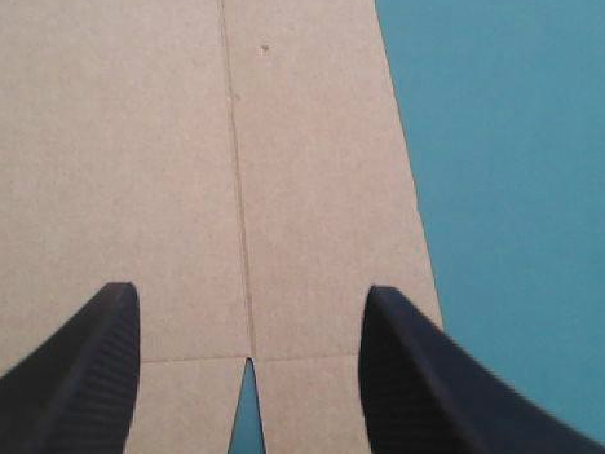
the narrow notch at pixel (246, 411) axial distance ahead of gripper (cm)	14.2
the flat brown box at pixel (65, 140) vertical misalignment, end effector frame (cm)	down: 4.1
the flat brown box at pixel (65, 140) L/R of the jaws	left
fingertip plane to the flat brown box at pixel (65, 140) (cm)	23.2
